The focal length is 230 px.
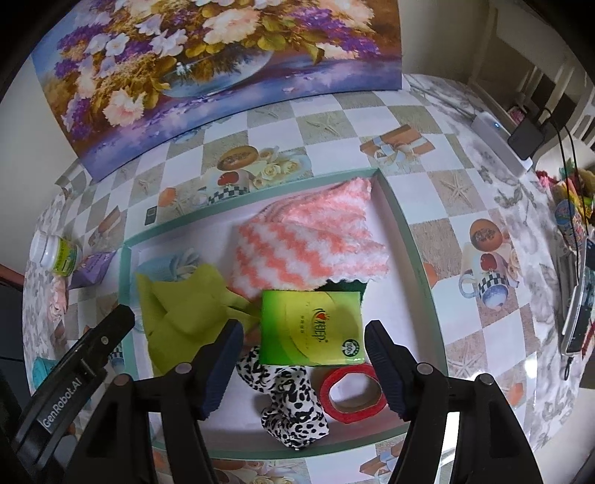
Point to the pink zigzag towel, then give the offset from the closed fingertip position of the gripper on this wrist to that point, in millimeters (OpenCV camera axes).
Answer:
(308,242), offset (3, -48, 5)

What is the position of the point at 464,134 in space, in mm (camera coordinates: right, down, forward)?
(241, -188, 235)

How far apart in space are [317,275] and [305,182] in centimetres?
10.7

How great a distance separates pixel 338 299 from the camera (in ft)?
0.46

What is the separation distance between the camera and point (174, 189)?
9.93 inches

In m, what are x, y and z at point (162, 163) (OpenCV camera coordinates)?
(-0.209, -0.148, 0.273)

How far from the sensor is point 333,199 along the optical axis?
0.20 metres

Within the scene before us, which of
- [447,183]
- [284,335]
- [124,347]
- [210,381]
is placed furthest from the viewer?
[447,183]

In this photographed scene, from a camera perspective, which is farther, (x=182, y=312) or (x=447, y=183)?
(x=447, y=183)

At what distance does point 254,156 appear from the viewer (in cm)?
25.0

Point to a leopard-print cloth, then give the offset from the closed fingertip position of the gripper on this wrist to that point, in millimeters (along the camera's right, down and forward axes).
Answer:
(290, 401), offset (-8, 55, 0)

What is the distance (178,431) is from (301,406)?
0.10m

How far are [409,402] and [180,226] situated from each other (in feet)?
0.79

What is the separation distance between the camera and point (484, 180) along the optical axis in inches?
8.35

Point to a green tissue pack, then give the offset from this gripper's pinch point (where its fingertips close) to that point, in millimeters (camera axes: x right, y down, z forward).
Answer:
(310, 328), offset (4, 2, 2)

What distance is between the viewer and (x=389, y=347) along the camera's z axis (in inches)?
3.48

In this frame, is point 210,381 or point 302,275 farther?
point 302,275

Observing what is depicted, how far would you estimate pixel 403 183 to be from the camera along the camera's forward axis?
221mm

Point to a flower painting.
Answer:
[208, 70]

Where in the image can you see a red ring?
(351, 390)

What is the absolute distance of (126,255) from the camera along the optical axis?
20.7 cm

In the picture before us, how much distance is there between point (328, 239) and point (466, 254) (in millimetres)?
167

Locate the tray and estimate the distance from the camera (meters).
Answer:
(409, 238), 0.177 meters
